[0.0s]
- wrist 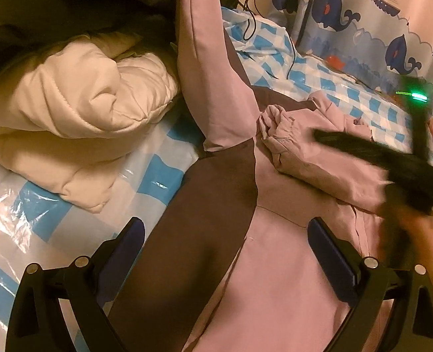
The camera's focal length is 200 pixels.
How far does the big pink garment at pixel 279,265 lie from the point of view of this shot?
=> Approx. 20 centimetres.
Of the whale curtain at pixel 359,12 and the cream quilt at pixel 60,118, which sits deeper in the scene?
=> The whale curtain.
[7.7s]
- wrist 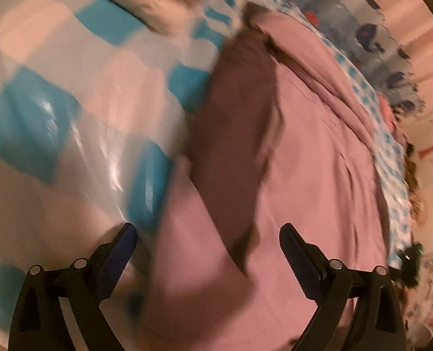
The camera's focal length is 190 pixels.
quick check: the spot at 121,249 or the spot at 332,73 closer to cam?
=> The spot at 121,249.
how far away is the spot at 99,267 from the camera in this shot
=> Approx. 6 centimetres.
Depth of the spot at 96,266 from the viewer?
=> Approx. 6 centimetres.
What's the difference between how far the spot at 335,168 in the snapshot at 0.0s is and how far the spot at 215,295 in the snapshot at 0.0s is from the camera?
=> Approx. 12 centimetres.
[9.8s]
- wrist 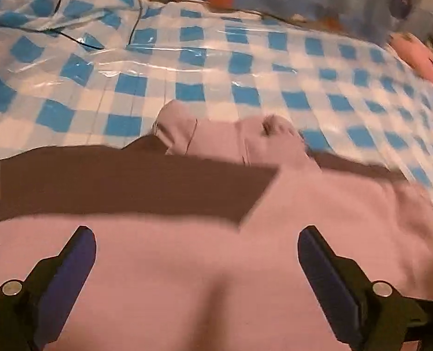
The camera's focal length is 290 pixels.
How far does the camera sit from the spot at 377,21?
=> Approx. 88 centimetres.
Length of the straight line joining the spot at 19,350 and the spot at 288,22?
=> Approx. 112 centimetres.
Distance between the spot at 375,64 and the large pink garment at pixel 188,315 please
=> Approx. 84 centimetres.
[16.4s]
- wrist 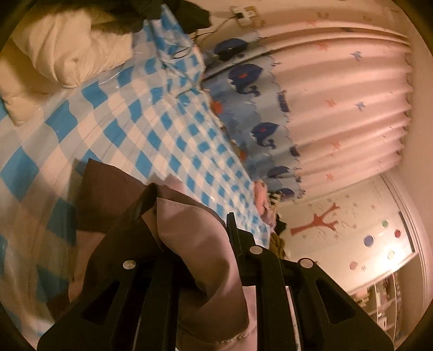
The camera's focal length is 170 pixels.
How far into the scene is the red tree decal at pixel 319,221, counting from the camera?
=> Approx. 167 centimetres.
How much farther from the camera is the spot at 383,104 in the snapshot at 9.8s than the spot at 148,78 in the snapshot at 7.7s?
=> 51 centimetres.
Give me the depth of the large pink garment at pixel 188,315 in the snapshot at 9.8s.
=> Approx. 18 centimetres.
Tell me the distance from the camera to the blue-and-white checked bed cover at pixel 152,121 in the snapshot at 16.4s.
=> Approx. 49 centimetres.
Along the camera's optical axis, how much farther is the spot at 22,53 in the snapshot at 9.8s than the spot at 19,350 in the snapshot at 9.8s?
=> Approx. 35 centimetres.
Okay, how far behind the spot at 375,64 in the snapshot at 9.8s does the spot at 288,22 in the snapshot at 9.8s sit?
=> Approx. 22 centimetres.
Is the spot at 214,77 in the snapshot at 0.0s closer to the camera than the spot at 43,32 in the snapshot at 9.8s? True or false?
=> True.
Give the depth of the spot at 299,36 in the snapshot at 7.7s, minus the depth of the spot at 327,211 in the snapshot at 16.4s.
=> -141 centimetres.
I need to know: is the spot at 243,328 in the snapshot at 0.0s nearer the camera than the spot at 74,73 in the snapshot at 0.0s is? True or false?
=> False.
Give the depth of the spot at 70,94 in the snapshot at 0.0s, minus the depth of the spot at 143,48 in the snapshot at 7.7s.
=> -4 centimetres.
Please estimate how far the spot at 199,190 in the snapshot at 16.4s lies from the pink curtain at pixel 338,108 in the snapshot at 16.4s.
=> Approx. 119 centimetres.
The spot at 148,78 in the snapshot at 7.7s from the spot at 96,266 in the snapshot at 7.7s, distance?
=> Approx. 14 centimetres.
